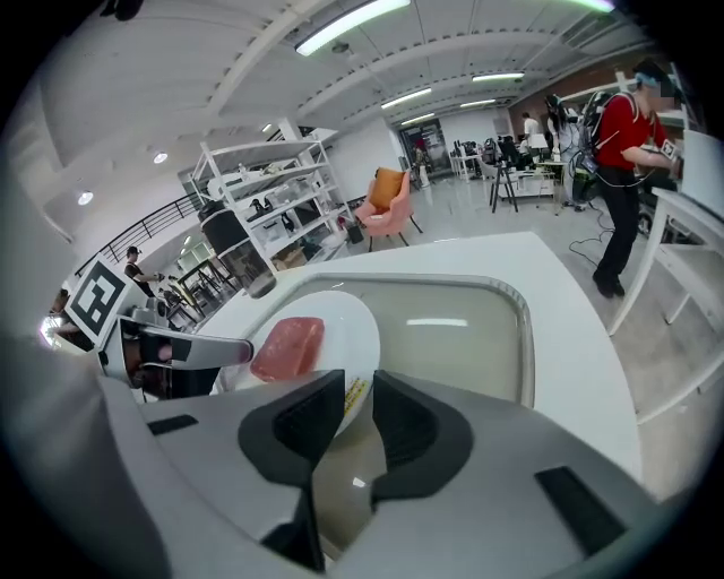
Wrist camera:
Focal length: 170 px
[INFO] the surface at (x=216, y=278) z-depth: 10.7 ft.
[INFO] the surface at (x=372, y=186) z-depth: 7.0 ft.
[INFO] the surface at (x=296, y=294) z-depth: 1.1 ft.
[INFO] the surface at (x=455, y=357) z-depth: 0.4 ft.
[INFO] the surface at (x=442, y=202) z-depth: 10.0 ft.
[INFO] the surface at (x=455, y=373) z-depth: 0.4 ft.
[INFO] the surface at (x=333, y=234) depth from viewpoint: 10.2 ft.
